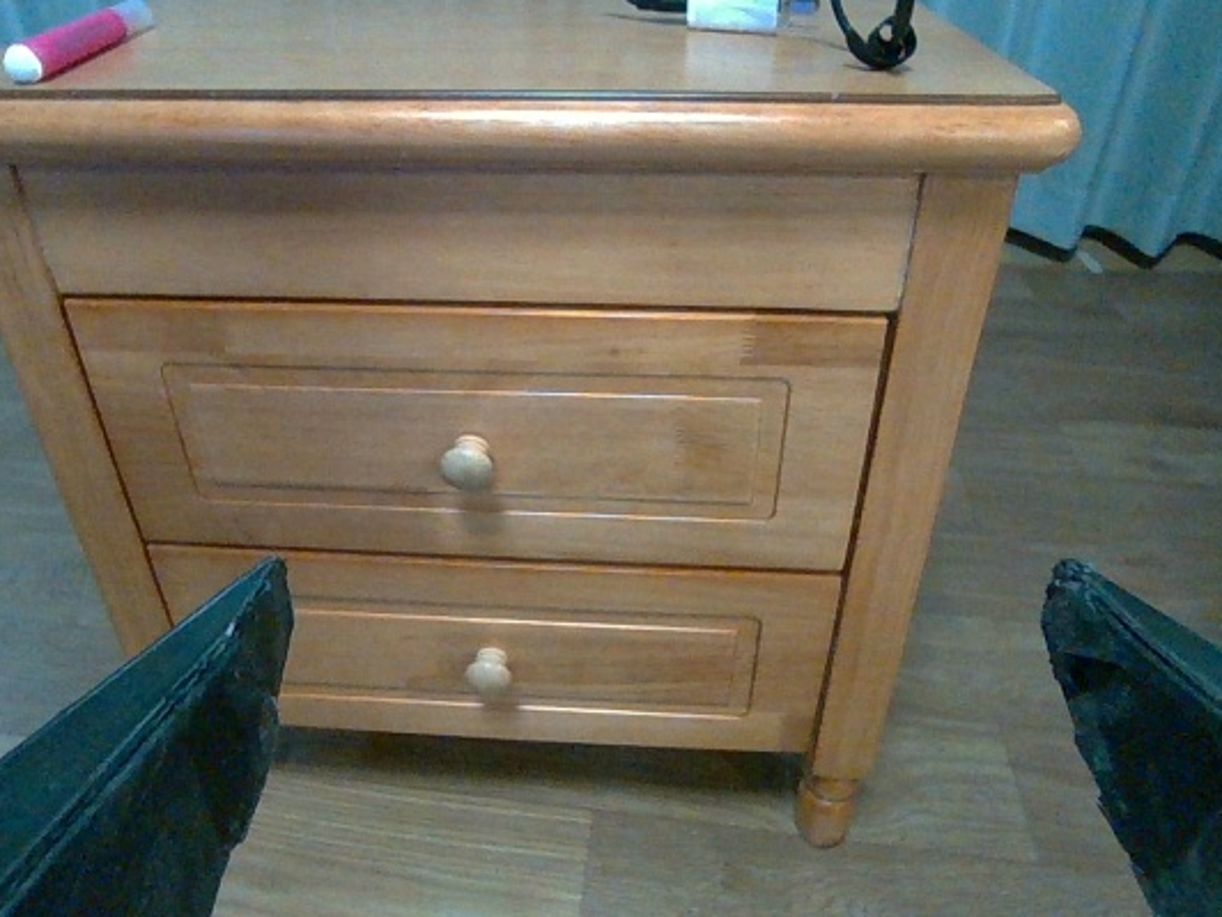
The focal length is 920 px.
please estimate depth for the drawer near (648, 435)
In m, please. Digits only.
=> 0.429
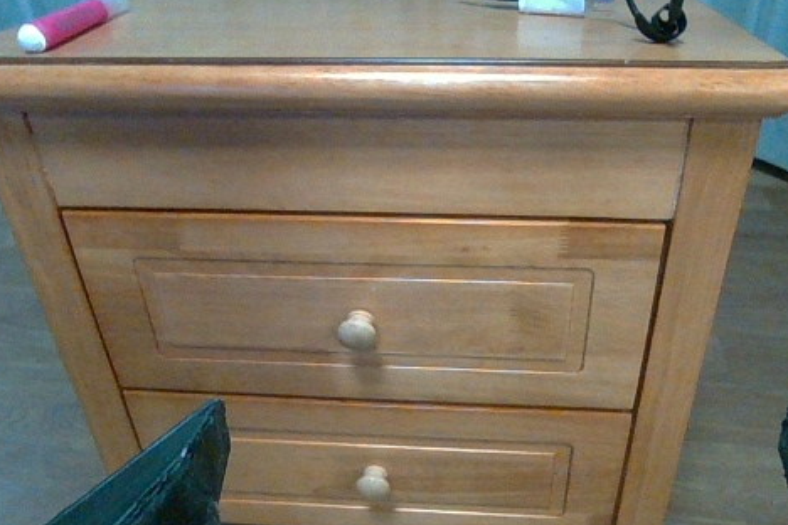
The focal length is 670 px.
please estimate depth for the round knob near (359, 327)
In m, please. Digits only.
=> 0.422
